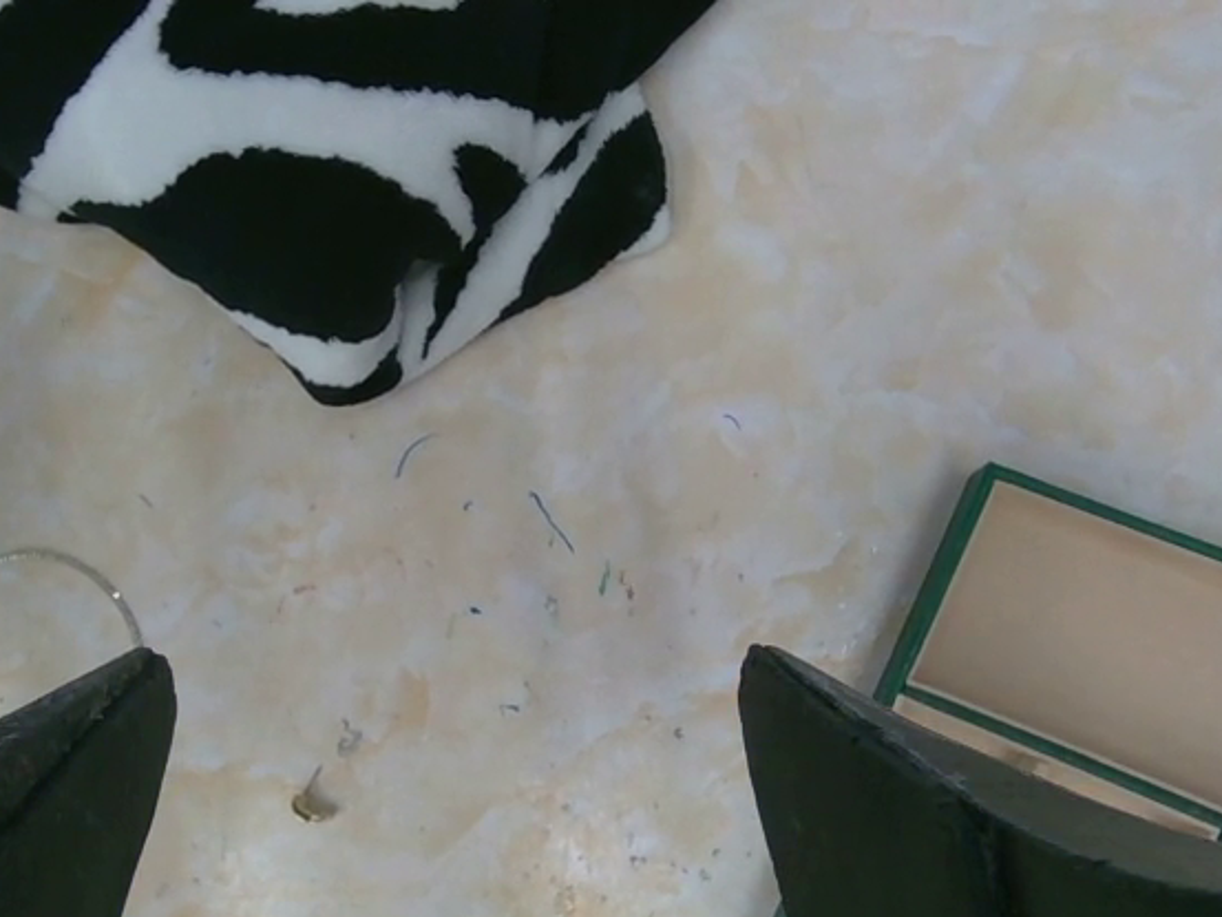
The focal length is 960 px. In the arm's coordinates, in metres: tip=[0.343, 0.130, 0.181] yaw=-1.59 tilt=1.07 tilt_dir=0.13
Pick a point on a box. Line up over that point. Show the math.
Box: pixel (1185, 683)
Spot straight below the gripper: (598, 692)
Error right in the image ~ 0.166 m
Error up in the image ~ 0.001 m
Image right, in the arm's axes = (cos(yaw), sin(yaw)) = (cos(-1.59), sin(-1.59)) = (-0.019, -1.000)
Image up, in the arm's axes = (-sin(yaw), cos(yaw)) = (1.000, -0.019)
Move = error right * image right + error up * image up = 0.166 * (-0.019, -1.000) + 0.001 * (1.000, -0.019) = (-0.002, -0.166) m
Goal = tip + move = (0.343, 0.130) + (-0.002, -0.166) = (0.341, -0.036) m
Length of the move = sqrt((-0.002)**2 + (-0.166)**2) = 0.166 m
Lined up already (within 0.02 m)? 0.166 >= 0.02, so no
